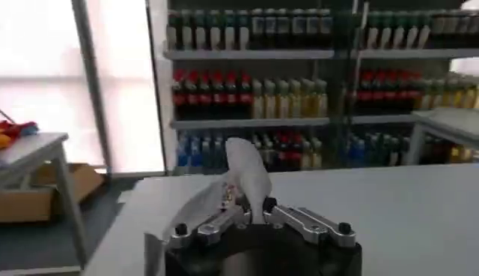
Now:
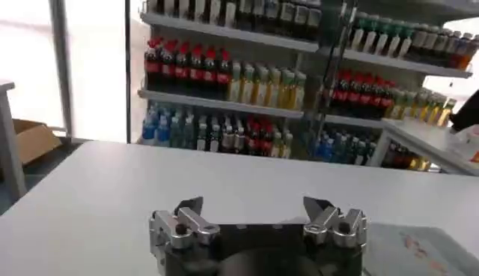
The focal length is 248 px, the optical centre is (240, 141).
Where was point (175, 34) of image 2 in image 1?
[196, 65]
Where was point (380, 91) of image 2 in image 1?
[405, 84]
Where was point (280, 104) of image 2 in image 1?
[304, 114]
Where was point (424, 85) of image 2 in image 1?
[452, 70]
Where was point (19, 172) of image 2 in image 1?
[77, 213]
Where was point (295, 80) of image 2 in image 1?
[316, 88]
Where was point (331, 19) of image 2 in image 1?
[343, 24]
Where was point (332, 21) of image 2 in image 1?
[344, 25]
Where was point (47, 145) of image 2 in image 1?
[92, 184]
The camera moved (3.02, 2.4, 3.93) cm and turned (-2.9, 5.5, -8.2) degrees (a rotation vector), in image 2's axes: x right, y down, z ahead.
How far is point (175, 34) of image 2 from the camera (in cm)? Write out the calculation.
In image 1: (196, 65)
Lens distortion: small
Without the rotation = (196, 65) rotated by (2.9, -5.5, 8.2) degrees = (183, 42)
Shift in x = 183 - 175 = 8 px, too small to triangulate
Depth ≈ 147.2 cm
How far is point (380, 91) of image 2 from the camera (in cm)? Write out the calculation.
In image 1: (405, 84)
Lens distortion: small
Without the rotation = (405, 84) rotated by (2.9, -5.5, 8.2) degrees = (381, 96)
Shift in y = 96 - 91 = 5 px, too small to triangulate
Depth ≈ 142.0 cm
